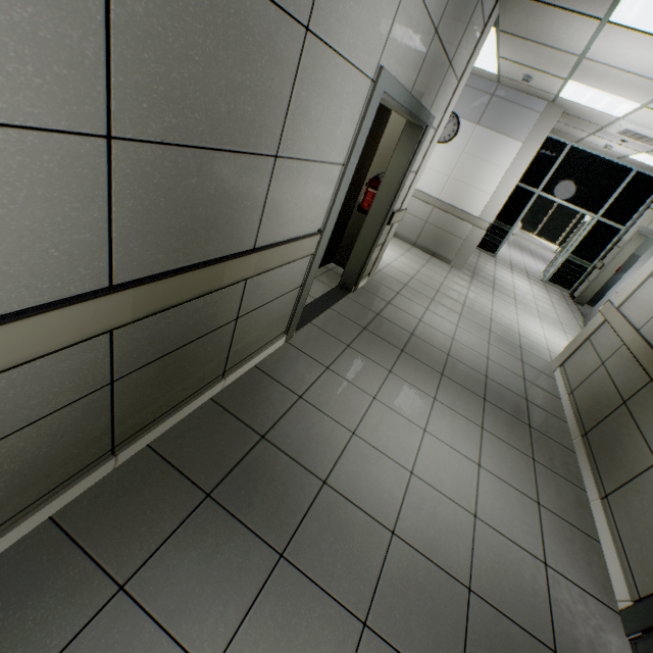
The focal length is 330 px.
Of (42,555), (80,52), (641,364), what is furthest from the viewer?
(641,364)

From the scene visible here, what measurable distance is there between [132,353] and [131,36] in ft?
3.62

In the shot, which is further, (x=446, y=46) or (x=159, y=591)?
(x=446, y=46)

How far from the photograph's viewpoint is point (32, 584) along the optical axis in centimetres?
131

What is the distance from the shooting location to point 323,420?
2.50m

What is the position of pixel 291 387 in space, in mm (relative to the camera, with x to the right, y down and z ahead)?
(-288, 497, 2672)

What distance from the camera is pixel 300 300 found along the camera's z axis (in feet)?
9.34

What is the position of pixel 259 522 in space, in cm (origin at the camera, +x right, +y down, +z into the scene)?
(-36, 107, 177)

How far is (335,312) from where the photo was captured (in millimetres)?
3908

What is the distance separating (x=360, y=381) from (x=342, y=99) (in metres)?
2.17

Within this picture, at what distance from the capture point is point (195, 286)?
58.5 inches

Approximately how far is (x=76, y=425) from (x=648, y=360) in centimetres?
439

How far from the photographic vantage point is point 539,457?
305 cm

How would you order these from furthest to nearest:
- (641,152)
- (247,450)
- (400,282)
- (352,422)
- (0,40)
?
(641,152) > (400,282) > (352,422) > (247,450) > (0,40)

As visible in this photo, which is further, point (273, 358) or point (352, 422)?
point (273, 358)

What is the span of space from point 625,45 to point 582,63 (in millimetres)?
874

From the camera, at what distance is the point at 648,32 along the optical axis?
274cm

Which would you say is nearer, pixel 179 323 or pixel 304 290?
pixel 179 323

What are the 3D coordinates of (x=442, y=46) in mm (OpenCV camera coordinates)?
(943, -2280, 2658)

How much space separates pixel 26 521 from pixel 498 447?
325 cm

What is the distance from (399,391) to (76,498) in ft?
8.08

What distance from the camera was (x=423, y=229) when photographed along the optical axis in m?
7.50

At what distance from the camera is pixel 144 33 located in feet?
2.77
